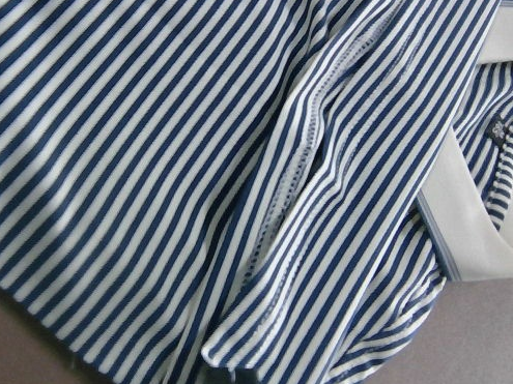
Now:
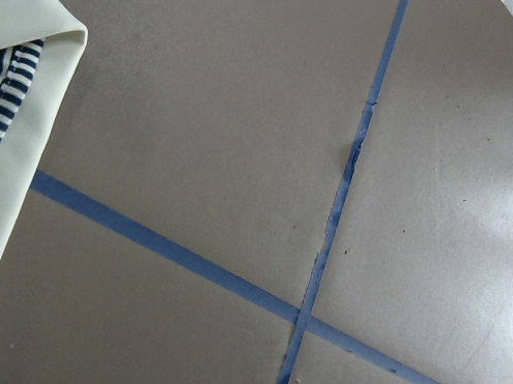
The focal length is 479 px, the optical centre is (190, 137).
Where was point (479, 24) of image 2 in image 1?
out of view
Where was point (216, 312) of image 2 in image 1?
out of view
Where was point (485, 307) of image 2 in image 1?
out of view
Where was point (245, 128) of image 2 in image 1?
out of view
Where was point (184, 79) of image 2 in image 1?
out of view
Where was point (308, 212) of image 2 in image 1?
out of view
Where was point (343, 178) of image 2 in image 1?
out of view
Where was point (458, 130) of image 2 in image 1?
out of view
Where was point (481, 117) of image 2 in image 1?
out of view
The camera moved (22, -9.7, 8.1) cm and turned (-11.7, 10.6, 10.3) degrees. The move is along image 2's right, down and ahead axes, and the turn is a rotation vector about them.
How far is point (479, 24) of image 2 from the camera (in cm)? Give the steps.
Match in image 1: out of view, so can't triangulate
Depth by eye ≈ 49.5 cm
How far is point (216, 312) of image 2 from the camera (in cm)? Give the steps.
Match in image 1: out of view, so can't triangulate
Depth by eye ≈ 28.7 cm
